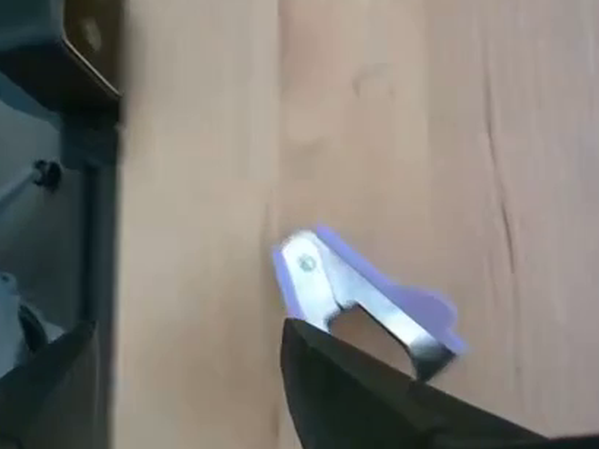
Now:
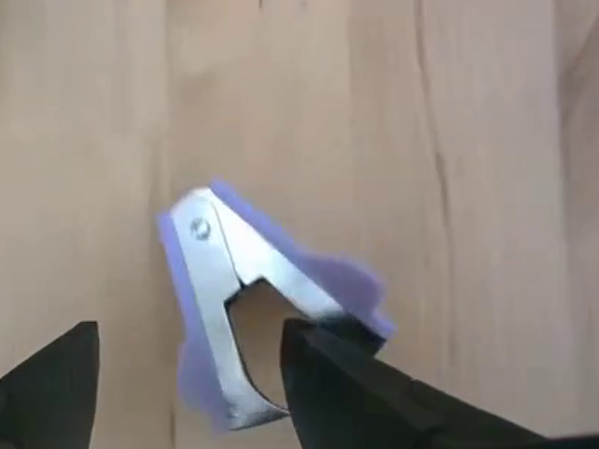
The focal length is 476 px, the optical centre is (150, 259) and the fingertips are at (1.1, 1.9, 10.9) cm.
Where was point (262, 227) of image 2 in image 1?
[357, 264]
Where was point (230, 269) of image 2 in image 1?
[330, 295]
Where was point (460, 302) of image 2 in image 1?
[524, 328]
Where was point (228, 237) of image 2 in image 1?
[329, 271]
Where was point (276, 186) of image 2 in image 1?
[368, 229]
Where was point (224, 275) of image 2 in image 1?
[326, 300]
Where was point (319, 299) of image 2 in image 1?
[403, 319]
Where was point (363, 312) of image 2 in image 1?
[439, 331]
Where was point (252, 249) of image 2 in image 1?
[348, 281]
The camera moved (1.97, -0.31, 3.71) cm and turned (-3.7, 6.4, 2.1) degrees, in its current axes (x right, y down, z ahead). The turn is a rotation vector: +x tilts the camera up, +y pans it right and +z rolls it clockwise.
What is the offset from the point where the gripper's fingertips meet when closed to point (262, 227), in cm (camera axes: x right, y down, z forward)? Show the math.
Match in image 1: (357, 264)
Lens distortion: small
With the camera's turn undone = (357, 264) rotated by (3.7, -6.4, -2.1) degrees = (296, 227)
Shift in x = 296 - 262 = 34 px
Pixels from centre = 296 - 150 = 146 px
Depth = (focal length * move right - pixels from centre * move ahead) / shift = (476 * 1.97 - 146 * 3.71) / 34 = (937.72 - 541.66) / 34 = 396.06 / 34 = 11.6 cm
Right of the camera = (x - centre x) * depth / focal length = (262 - 150) * 11.6 / 476 = 2.7 cm
Down from the camera = (y - centre y) * depth / focal length = (227 - 259) * 11.6 / 476 = -0.8 cm
Offset = (right, down, depth) - fingertips = (2.7, -0.8, 11.6) - (1.1, 1.9, 10.9) = (1.6, -2.7, 0.7) cm
Between the fingers? no
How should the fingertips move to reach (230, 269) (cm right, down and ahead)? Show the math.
Match in image 1: (330, 295)
Lens distortion: small
With the camera's turn undone = (330, 295) rotated by (3.7, -6.4, -2.1) degrees = (272, 258)
Shift in x = 272 - 230 = 42 px
Pixels from centre = 272 - 150 = 122 px
Depth = (focal length * move right - pixels from centre * move ahead) / shift = (476 * 1.97 - 122 * 3.71) / 42 = (937.72 - 452.62) / 42 = 485.1 / 42 = 11.6 cm
Right of the camera = (x - centre x) * depth / focal length = (230 - 150) * 11.6 / 476 = 1.9 cm
Down from the camera = (y - centre y) * depth / focal length = (269 - 259) * 11.6 / 476 = 0.2 cm
Offset = (right, down, depth) - fingertips = (1.9, 0.2, 11.6) - (1.1, 1.9, 10.9) = (0.8, -1.7, 0.7) cm
Between the fingers? maybe
